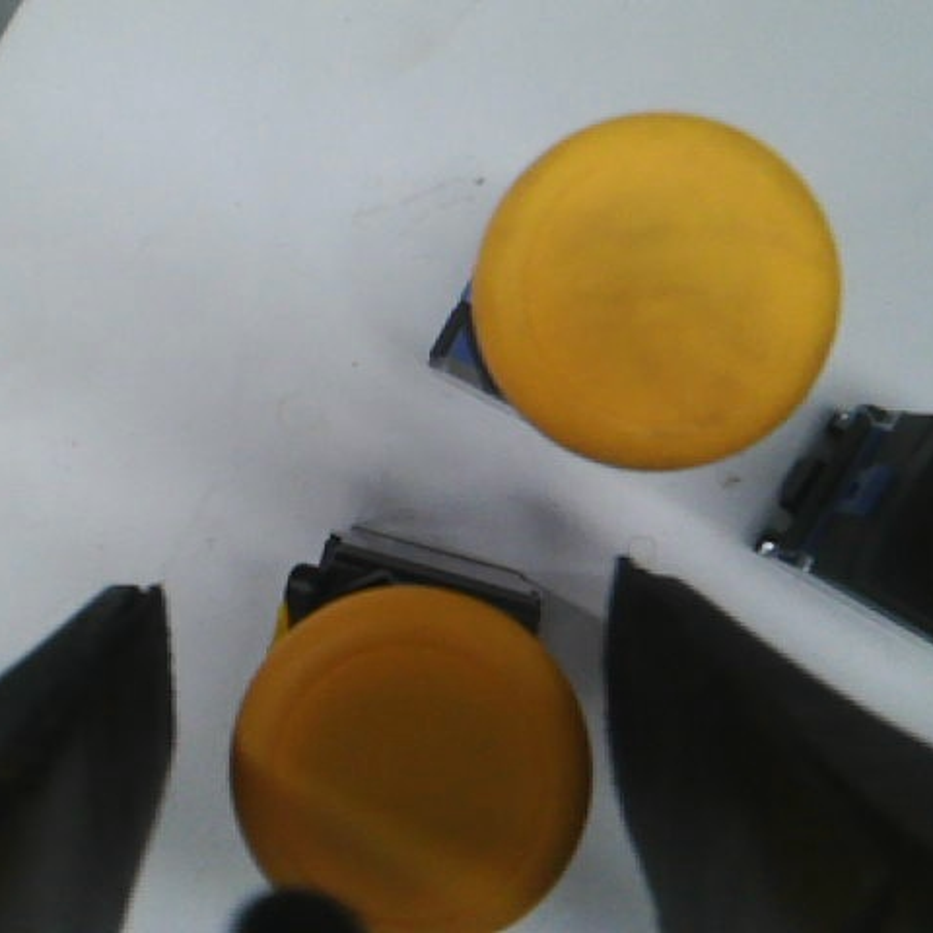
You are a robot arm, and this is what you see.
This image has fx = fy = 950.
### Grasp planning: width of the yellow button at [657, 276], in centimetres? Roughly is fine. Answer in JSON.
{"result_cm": 4}

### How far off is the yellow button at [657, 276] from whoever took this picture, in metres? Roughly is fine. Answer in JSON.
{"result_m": 0.10}

